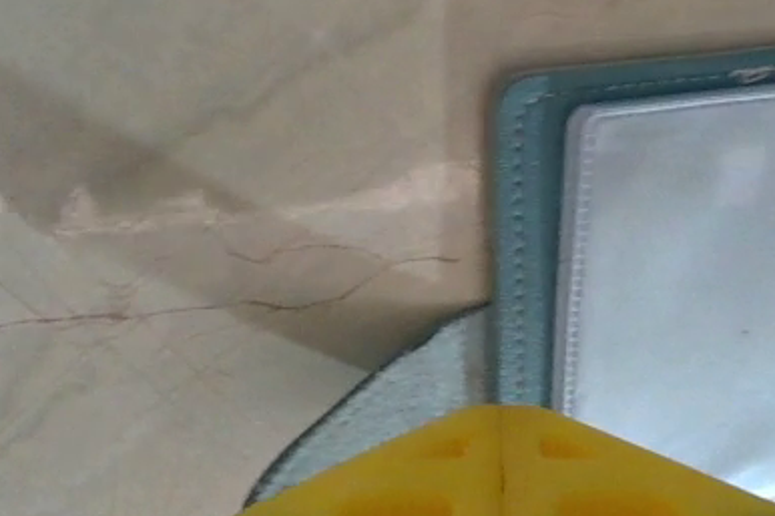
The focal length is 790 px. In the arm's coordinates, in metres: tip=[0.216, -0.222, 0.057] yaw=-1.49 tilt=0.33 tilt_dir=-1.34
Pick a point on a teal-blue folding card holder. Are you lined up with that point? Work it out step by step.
Teal-blue folding card holder: pixel (709, 270)
Going straight down, the gripper lands at: (419, 274)
Gap right in the picture ≈ 0.047 m
Gap up in the picture ≈ -0.002 m
Picture right, in the arm's axes = (cos(yaw), sin(yaw)) = (cos(-1.49), sin(-1.49)) = (0.081, -0.997)
Picture up, in the arm's axes = (-sin(yaw), cos(yaw)) = (0.997, 0.081)
Move = gap right · picture right + gap up · picture up = 0.047 · (0.081, -0.997) + (-0.002) · (0.997, 0.081) = (0.002, -0.047) m
Target = tip + move = (0.216, -0.222) + (0.002, -0.047) = (0.218, -0.269) m
Length of the move = √(0.002² + (-0.047)²) = 0.047 m
Lined up (within 0.02 m)? 0.047 ≥ 0.02, so no
